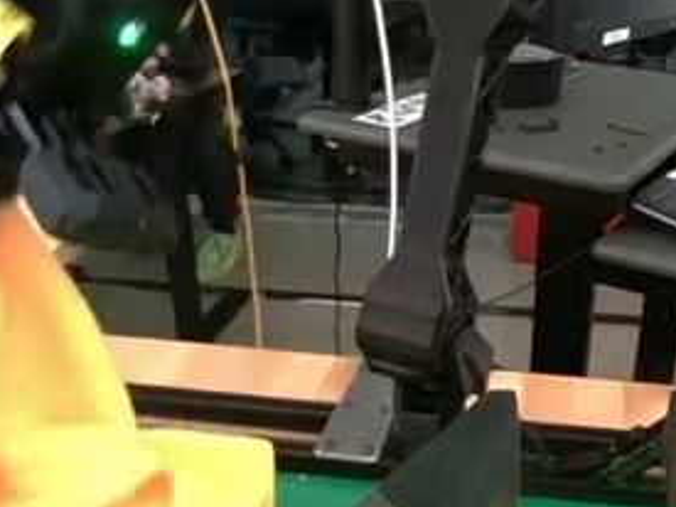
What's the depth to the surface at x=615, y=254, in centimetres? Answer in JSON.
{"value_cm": 84.7}
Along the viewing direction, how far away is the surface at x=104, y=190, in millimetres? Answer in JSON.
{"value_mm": 307}
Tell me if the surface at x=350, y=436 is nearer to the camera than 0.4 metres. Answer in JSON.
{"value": false}
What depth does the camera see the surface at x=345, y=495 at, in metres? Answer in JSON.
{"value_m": 0.598}
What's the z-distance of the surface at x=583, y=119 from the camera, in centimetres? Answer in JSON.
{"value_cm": 103.1}
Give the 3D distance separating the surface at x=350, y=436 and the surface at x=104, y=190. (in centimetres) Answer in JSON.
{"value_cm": 38.2}
